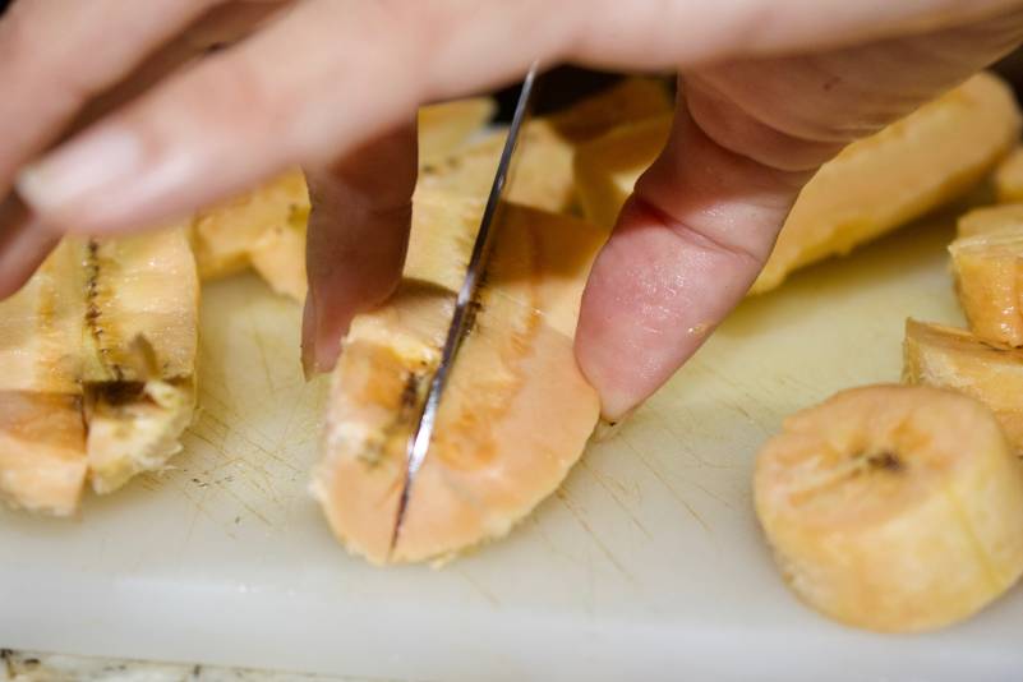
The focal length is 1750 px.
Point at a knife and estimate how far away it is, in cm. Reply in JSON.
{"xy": [460, 312], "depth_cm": 30.5}
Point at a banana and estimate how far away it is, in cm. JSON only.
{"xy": [843, 181], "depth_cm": 36.5}
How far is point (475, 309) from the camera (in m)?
0.311
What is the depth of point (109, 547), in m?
0.291
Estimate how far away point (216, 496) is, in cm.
30.2
